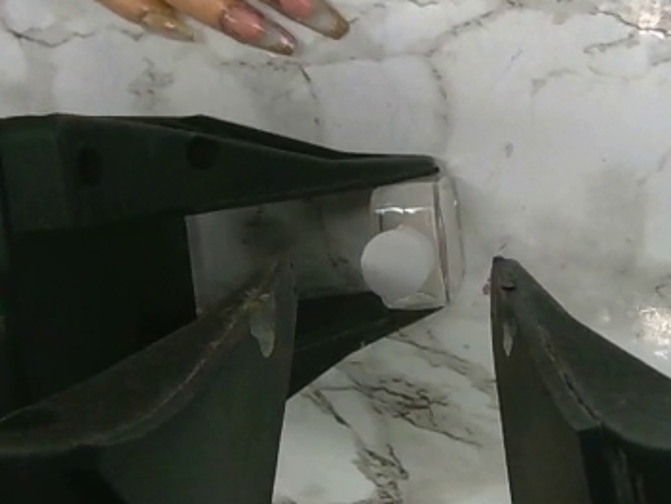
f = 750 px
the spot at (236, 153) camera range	18 centimetres
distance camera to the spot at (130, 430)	8 centimetres
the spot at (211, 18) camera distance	23 centimetres
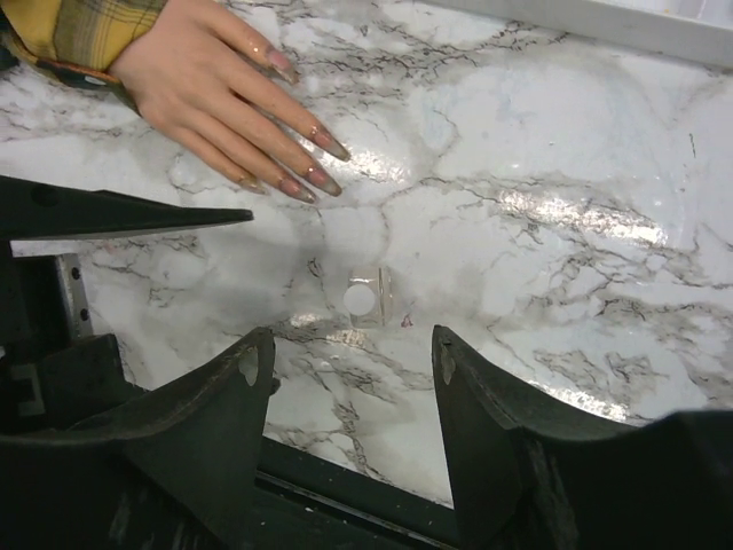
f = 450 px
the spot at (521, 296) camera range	27 centimetres
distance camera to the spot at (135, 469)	6 centimetres
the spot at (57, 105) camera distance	32 centimetres
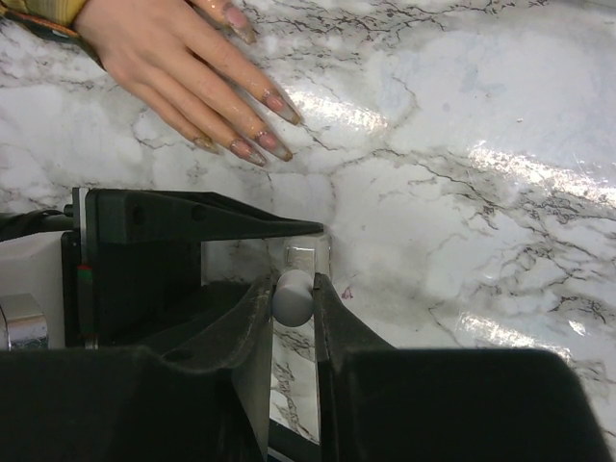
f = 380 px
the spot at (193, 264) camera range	24 centimetres
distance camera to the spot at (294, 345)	25 centimetres
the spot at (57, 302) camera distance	15 centimetres
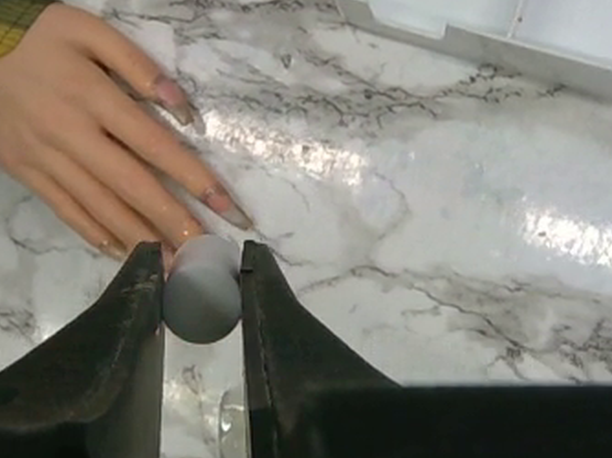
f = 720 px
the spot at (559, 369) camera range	30 centimetres
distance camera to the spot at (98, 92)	31 centimetres
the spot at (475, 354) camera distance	31 centimetres
